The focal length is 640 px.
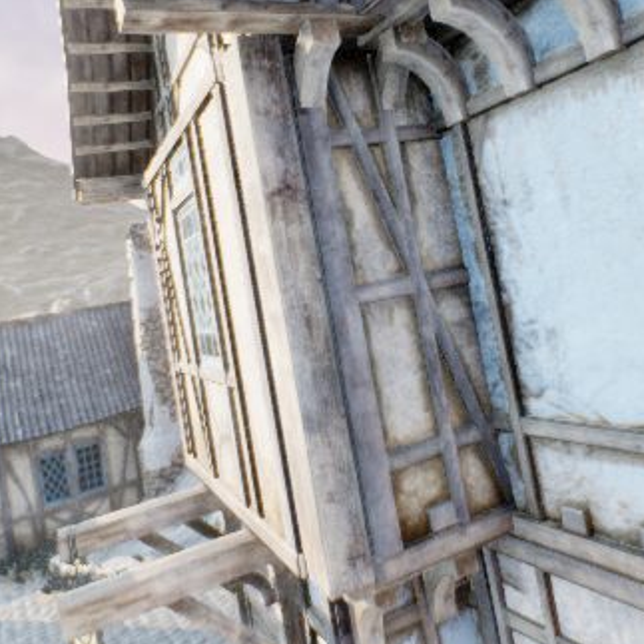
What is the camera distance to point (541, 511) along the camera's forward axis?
3661mm

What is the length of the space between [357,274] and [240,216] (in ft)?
2.56

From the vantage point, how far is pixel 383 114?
357 centimetres

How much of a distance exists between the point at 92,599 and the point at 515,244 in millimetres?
3302

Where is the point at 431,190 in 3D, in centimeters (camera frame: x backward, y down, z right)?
(-373, -80, 66)

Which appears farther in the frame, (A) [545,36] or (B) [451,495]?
(B) [451,495]

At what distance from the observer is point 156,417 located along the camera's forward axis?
1822cm

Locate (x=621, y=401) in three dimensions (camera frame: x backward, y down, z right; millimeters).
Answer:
(-3031, 364, 1422)

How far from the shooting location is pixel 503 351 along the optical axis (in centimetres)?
362

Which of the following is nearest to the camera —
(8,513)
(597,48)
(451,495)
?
(597,48)

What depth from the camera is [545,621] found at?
380 cm

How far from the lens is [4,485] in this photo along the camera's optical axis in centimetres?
1765

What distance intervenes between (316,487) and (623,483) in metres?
1.51

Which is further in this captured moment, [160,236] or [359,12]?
[160,236]

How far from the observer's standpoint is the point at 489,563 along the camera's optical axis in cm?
415

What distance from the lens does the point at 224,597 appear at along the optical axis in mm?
13408

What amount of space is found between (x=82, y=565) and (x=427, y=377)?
47.4ft

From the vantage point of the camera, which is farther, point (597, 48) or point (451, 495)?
point (451, 495)

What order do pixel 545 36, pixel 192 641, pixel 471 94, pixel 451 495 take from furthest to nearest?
pixel 192 641 > pixel 451 495 > pixel 471 94 > pixel 545 36

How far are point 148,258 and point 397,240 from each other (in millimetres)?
15561

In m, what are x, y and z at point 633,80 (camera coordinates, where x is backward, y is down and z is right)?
(-2.56, -1.05, 1.35)

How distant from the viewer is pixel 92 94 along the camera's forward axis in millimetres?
6500

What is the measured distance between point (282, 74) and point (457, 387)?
2.05m
